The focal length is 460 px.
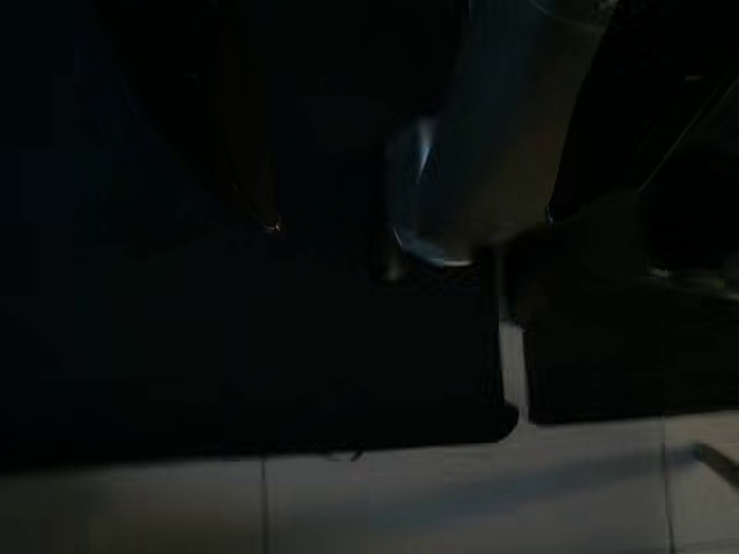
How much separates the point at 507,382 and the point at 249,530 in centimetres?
39.1

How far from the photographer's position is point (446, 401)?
0.63 metres

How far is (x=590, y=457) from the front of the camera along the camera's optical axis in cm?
65.1

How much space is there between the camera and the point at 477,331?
641 mm

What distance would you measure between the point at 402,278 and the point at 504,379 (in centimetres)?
20.3

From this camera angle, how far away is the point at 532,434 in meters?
0.64

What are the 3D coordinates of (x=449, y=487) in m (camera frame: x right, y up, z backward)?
(0.108, -0.276, -0.615)

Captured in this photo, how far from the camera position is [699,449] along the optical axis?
67.2cm

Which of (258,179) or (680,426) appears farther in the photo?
(680,426)

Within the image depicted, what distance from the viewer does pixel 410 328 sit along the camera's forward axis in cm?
62.4

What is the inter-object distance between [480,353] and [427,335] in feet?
0.27

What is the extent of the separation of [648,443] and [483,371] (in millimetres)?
275

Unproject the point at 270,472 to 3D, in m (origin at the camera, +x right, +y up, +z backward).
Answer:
(-0.127, -0.242, -0.582)

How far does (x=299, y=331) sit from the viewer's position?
0.60m

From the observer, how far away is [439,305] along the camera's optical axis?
63.3cm

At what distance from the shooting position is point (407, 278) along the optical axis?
625 mm

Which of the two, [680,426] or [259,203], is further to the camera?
[680,426]

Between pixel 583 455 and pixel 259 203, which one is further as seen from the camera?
pixel 583 455

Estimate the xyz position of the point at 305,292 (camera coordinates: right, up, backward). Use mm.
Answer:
(-84, -12, -600)

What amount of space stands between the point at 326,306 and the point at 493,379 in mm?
255

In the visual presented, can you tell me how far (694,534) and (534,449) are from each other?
275 mm
